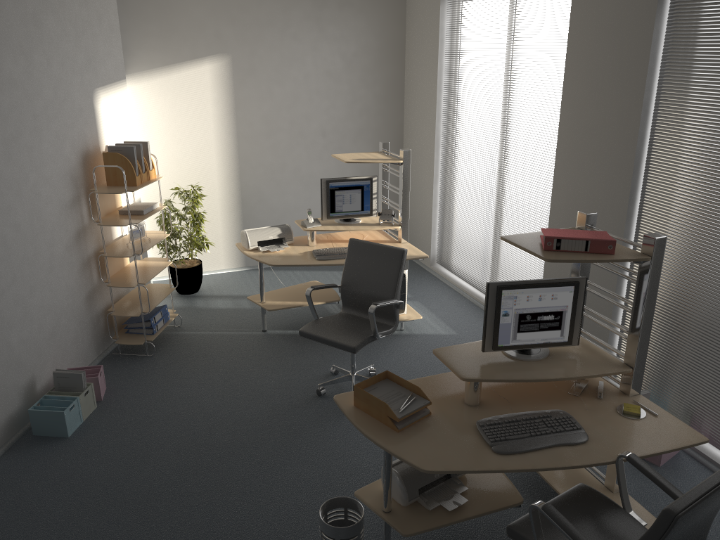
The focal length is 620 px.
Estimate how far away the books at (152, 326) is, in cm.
535.3
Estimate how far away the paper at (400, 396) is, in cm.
300.5
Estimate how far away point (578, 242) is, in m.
3.020
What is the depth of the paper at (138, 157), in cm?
498.5
